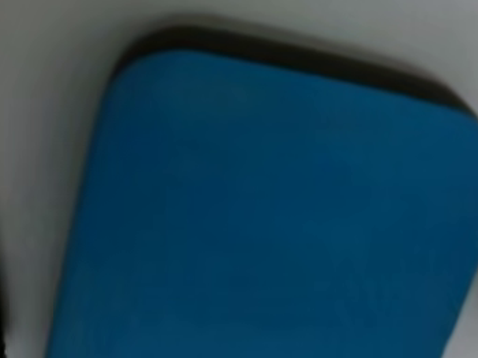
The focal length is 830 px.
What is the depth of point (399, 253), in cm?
10.9
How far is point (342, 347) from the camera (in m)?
0.114
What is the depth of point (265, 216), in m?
0.107
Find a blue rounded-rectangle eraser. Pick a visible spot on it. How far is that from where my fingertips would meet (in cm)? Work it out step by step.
Where the fingertips would meet: at (258, 283), depth ≈ 12.4 cm
Blue rounded-rectangle eraser: at (287, 209), depth ≈ 10.7 cm
Ahead = object depth - fingertip depth = 10.7 - 12.4 = -1.7 cm
Right of the fingertips ≈ 0.3 cm
Down from the fingertips ≈ -1.4 cm
Distance = √(ahead² + right² + down²) = √((-1.7)² + 0.3² + (-1.4)²) = 2.2 cm
